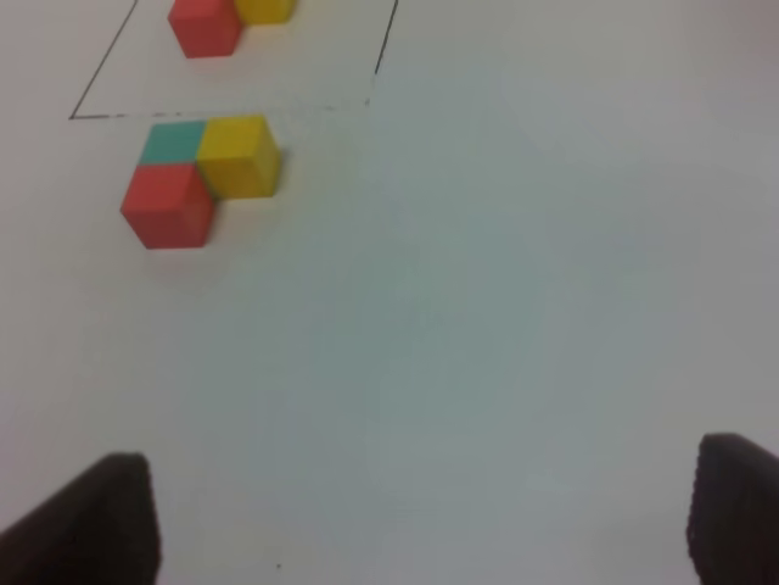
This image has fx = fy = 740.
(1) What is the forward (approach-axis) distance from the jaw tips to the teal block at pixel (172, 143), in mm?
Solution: 410 mm along the approach axis.
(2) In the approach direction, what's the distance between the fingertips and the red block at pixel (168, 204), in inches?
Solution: Something like 14.3 in.
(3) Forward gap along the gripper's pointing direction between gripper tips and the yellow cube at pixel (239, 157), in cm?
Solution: Estimated 38.8 cm.
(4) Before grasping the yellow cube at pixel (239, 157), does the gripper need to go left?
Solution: Yes
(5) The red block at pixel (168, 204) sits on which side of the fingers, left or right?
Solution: Left!
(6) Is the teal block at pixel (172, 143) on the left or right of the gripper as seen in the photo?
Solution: From what I can see, left.
